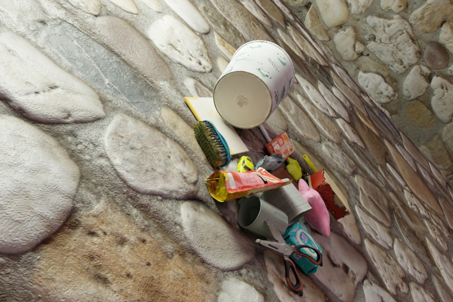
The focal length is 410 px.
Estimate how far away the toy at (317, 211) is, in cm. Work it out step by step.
Edge pixels: (302, 178), (325, 236)
Actual size across the line of sight ~ 19.2 cm
Size in the image = sqrt((325 - 302)**2 + (236 - 178)**2) = 62 px
Distance from the camera = focal length * actual size / size in the image = 410 * 19.2 / 62 = 127.0 cm
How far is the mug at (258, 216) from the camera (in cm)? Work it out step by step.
Edge pixels: (240, 206), (284, 232)
Actual size across the line of sight ~ 13.2 cm
Size in the image = sqrt((284 - 240)**2 + (232 - 206)**2) = 51 px
Distance from the camera = focal length * actual size / size in the image = 410 * 13.2 / 51 = 106.1 cm
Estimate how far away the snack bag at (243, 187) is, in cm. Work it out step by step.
Edge pixels: (212, 197), (288, 178)
Actual size across the line of sight ~ 20.0 cm
Size in the image = sqrt((288 - 212)**2 + (197 - 178)**2) = 78 px
Distance from the camera = focal length * actual size / size in the image = 410 * 20.0 / 78 = 105.1 cm
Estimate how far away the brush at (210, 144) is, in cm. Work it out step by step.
Edge pixels: (200, 121), (225, 166)
Actual size across the line of sight ~ 13.8 cm
Size in the image = sqrt((225 - 200)**2 + (166 - 121)**2) = 51 px
Distance from the camera = focal length * actual size / size in the image = 410 * 13.8 / 51 = 110.9 cm
